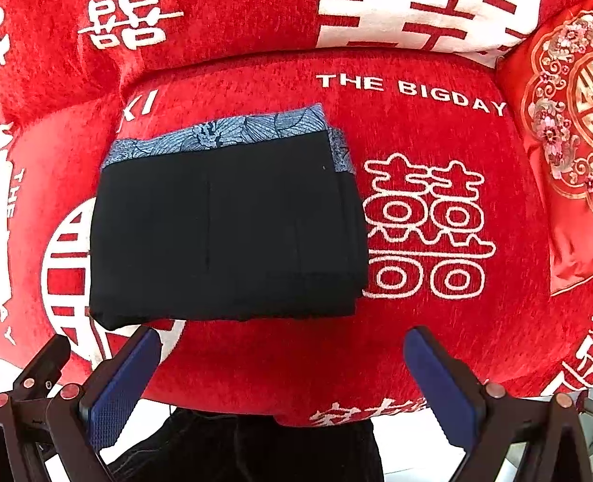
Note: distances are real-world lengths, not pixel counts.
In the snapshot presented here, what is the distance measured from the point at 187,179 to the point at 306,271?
140mm

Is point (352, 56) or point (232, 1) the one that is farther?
point (352, 56)

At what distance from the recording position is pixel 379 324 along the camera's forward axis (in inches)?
11.70

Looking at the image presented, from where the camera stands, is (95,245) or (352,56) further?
(352,56)

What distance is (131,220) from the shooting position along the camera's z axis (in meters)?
0.252

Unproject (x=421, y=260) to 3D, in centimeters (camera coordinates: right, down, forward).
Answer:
(13.9, 2.2, 30.3)

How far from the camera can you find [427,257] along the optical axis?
304 millimetres

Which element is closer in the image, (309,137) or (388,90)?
(309,137)

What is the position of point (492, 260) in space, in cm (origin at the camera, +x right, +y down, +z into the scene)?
(24.4, 2.4, 29.9)

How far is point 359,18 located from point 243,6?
0.487ft

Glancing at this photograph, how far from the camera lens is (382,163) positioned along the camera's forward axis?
327 millimetres

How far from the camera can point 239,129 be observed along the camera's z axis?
0.268 m

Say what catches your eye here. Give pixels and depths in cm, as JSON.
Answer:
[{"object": "red sofa seat", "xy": [454, 325], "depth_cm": 29.2}, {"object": "black pants", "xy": [227, 234], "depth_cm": 24.6}, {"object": "blue patterned waistband", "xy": [218, 135], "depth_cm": 26.9}]

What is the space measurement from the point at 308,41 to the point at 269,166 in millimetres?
224

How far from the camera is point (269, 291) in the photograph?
0.781 ft

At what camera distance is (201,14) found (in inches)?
10.84

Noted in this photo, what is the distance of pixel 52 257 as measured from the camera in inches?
13.11

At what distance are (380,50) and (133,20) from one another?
367mm
